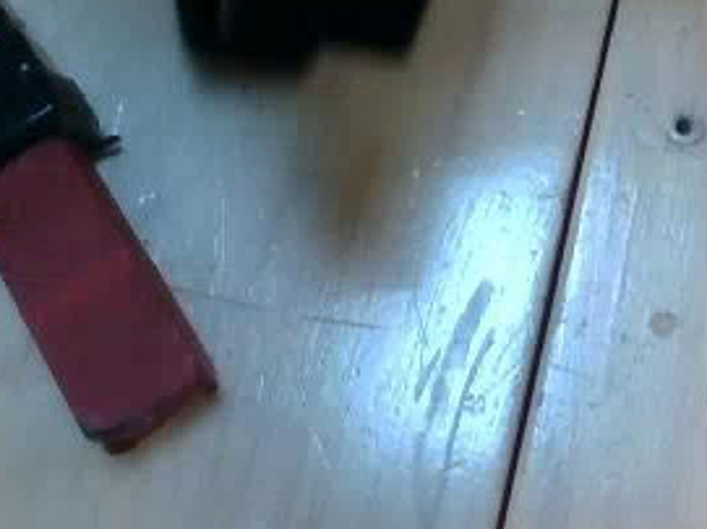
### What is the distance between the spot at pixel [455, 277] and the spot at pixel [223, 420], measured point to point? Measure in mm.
about 47 mm

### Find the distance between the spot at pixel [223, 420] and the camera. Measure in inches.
about 10.8 in

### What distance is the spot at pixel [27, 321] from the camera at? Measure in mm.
about 254 mm

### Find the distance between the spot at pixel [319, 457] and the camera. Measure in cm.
about 27.3 cm

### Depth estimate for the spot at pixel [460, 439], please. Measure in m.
about 0.272 m

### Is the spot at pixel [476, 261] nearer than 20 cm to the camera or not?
no

